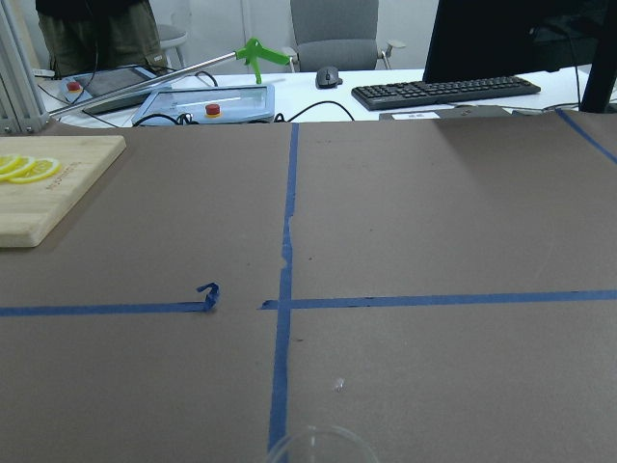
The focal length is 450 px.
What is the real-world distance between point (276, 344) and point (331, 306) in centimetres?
5.6

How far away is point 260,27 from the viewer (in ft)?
7.788

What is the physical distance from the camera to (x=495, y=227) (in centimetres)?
43.4

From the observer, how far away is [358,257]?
0.400 meters

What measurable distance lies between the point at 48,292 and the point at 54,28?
1.460m

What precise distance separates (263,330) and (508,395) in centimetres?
16.8

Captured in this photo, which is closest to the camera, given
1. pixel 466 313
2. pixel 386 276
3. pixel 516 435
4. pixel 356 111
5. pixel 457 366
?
pixel 516 435

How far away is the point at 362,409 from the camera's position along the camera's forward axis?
273 mm

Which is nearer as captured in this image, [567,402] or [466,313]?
[567,402]

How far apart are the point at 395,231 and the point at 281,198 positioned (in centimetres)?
13.3

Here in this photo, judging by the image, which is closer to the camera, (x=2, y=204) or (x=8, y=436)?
(x=8, y=436)

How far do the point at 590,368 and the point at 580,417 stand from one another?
1.67 inches

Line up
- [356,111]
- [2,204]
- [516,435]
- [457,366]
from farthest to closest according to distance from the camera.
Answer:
[356,111] > [2,204] > [457,366] > [516,435]

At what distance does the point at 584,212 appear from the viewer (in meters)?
0.452

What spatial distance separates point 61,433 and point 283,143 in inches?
17.50

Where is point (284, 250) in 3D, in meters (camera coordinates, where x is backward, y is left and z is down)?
(-0.411, 0.023, 0.019)

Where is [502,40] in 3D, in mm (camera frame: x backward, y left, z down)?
(-709, -308, -303)

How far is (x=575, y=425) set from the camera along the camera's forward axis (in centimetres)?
26.0

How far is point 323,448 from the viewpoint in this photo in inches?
9.91

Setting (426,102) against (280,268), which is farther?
(426,102)

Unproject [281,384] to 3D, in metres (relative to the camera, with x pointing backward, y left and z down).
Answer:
(-0.288, 0.018, 0.100)

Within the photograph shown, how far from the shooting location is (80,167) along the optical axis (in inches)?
20.68

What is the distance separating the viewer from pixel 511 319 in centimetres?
33.1
